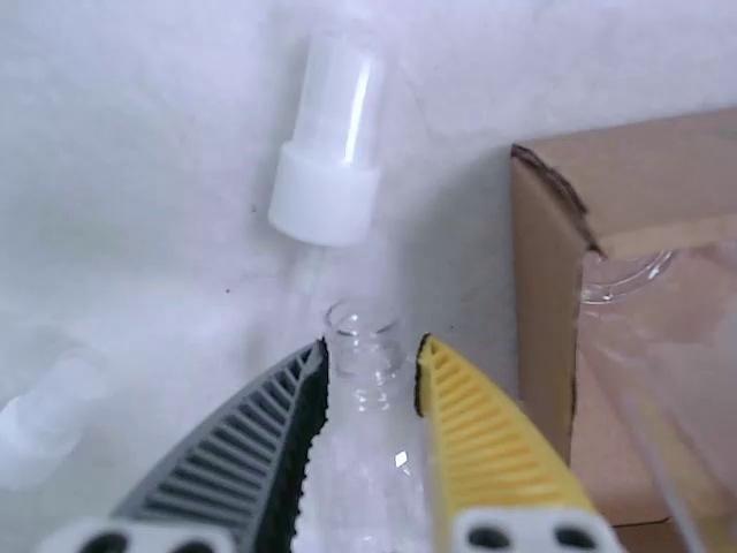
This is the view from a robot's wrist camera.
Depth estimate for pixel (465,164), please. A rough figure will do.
Roughly 5 inches from the viewpoint.

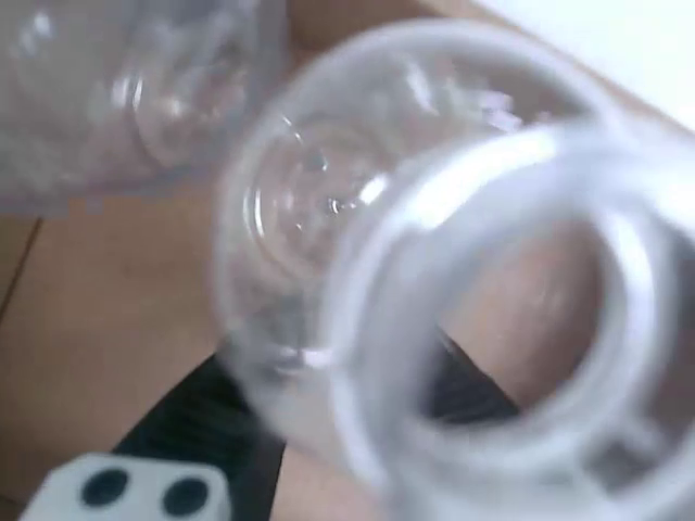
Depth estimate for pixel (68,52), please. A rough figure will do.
Roughly 5 inches from the viewpoint.

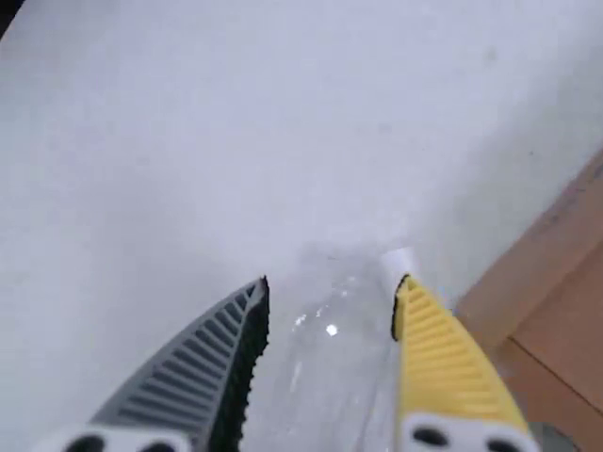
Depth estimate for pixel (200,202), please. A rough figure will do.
Roughly 8 inches from the viewpoint.

